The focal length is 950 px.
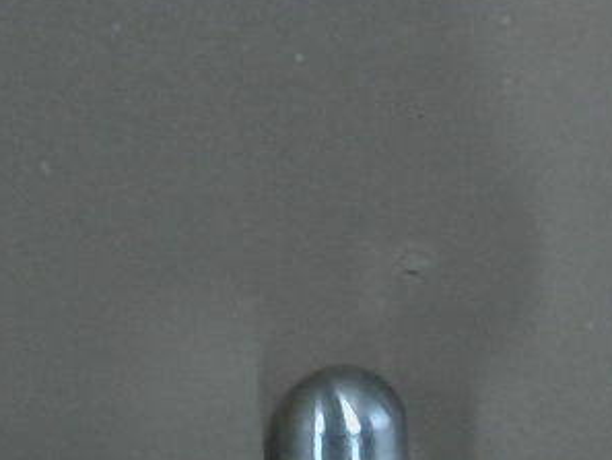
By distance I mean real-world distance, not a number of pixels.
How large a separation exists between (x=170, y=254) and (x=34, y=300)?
0.091 feet

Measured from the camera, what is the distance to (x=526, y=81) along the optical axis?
0.611 feet

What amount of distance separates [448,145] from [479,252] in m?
0.02

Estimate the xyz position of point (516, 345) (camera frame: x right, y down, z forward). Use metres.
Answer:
(0.043, 0.024, 0.195)

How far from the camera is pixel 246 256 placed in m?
0.19

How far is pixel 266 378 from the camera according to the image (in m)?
0.19

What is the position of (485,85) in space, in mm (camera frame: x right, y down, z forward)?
(34, -28, 185)

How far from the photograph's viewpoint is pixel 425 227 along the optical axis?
0.19 metres

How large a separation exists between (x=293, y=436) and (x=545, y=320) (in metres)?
0.06

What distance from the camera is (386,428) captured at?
0.18 metres

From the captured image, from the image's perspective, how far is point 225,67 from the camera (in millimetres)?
179

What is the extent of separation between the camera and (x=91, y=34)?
17.5 centimetres

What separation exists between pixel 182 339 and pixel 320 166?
0.143ft

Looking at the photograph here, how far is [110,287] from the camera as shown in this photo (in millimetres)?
184

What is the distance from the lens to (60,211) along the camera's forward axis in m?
0.18

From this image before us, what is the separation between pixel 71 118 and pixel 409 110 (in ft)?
0.21

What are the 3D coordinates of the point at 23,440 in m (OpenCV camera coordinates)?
(-0.056, 0.042, 0.187)

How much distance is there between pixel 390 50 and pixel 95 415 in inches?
3.61
